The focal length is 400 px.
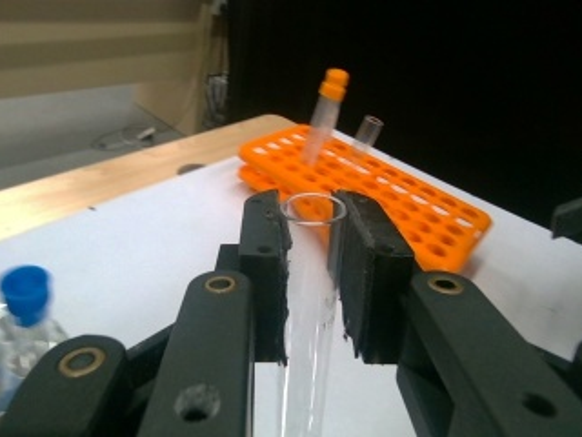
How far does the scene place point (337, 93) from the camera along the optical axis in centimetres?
37.5

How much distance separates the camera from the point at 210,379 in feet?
0.166

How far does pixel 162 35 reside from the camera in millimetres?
1537

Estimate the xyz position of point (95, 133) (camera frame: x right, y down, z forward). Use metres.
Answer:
(-0.933, -0.404, 1.815)

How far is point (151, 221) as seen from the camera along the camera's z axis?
363mm

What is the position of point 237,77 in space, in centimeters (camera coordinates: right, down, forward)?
(-19.6, -51.2, 141.6)

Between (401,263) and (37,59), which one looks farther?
(37,59)

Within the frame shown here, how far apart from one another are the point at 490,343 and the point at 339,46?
1.294 m

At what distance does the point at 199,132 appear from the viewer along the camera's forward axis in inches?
74.30

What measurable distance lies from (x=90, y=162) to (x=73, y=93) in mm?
795

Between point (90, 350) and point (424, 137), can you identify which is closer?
point (90, 350)

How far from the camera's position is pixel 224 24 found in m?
1.664

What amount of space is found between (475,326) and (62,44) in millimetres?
1596

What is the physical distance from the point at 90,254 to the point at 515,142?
982 millimetres

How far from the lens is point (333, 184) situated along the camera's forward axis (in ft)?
1.272

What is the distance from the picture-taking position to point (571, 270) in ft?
1.443
